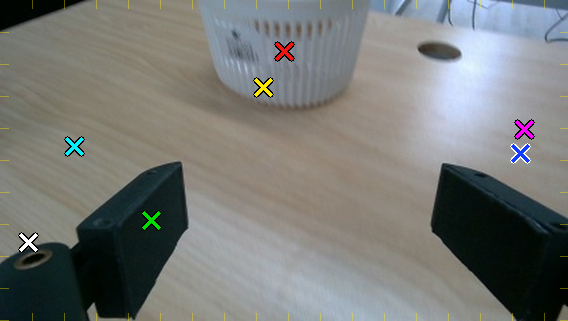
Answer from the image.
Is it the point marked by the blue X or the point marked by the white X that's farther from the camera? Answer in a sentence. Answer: The point marked by the blue X is more distant.
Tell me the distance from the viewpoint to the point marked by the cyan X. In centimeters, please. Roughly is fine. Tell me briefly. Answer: Close to 25 centimetres.
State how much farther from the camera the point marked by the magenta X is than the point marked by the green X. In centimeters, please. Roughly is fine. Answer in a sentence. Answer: The point marked by the magenta X is 18 centimetres farther back.
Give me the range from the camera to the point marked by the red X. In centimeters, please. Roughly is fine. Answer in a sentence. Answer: The camera is 24 centimetres from the point marked by the red X.
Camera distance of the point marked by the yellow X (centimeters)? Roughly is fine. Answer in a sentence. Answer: It's 26 centimetres away.
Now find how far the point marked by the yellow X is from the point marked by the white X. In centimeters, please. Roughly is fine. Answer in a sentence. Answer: It comes to 20 centimetres.
